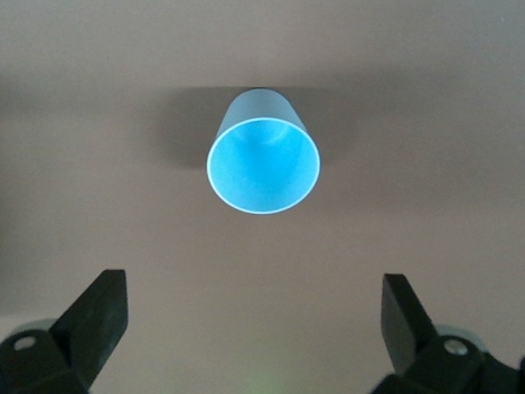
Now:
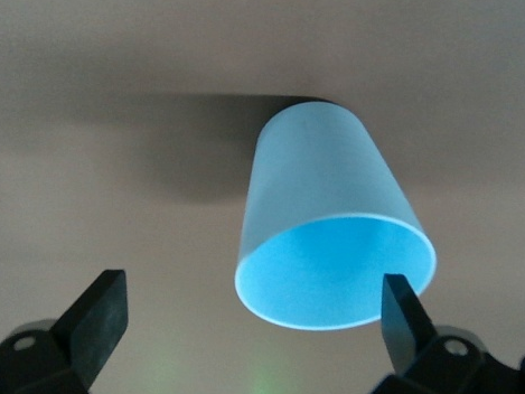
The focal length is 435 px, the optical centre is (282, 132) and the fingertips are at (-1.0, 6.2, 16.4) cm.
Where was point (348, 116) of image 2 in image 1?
[282, 99]
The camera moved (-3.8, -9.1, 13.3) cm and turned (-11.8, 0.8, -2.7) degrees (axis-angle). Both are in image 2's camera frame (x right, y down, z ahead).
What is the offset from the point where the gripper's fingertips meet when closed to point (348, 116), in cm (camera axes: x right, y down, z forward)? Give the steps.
In image 1: (282, 99)
Lens distortion: small
With the camera's turn undone = (282, 99) rotated by (11.8, -0.8, 2.7) degrees = (280, 6)
Parallax in y = 6 − 116 = -110 px
Pixels from centre = 6 − 132 = -126 px
Depth = (focal length × move down − pixels from centre × move ahead) / parallax = (435 × (-9.1) − (-126) × 13.3) / (-110) = (-3958.5 − (-1675.8)) / (-110) = -2282.7 / (-110) = 20.8 cm
Right of the camera = (x − centre x) × depth / focal length = (348 − 282) × 20.8 / 435 = 3.2 cm
Down from the camera = (y − centre y) × depth / focal length = (116 − 132) × 20.8 / 435 = -0.8 cm
From the fingertips = (right, down, depth) − fingertips = (3.2, -0.8, 20.8) − (-1.0, 6.2, 16.4) = (4.2, -7.0, 4.4) cm
Between the fingers? no
